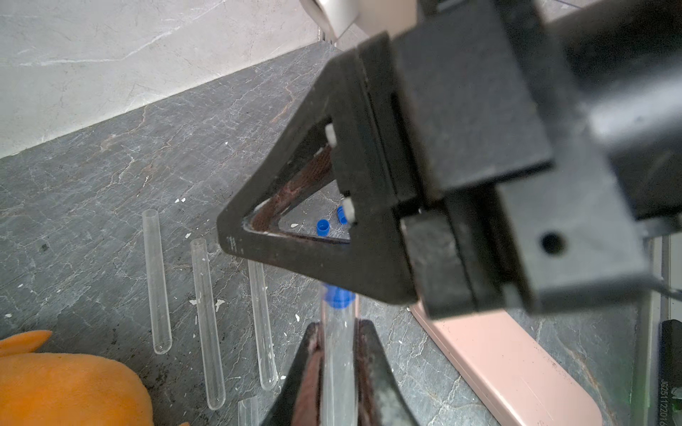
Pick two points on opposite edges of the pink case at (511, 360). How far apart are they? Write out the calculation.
Real size ≈ 7.2 cm
Edge pixels: (477, 394), (533, 339)
Size in the image = √((533 - 477)² + (394 - 339)²) = 78 px
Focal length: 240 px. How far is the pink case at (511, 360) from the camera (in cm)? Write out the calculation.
Distance = focal length × real size / size in the image = 240 × 7.2 / 78 = 22.2 cm
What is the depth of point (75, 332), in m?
0.218
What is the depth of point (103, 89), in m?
0.367
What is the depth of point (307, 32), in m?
0.586
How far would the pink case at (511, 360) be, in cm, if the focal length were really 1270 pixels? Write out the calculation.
Distance = focal length × real size / size in the image = 1270 × 7.2 / 78 = 117.2 cm
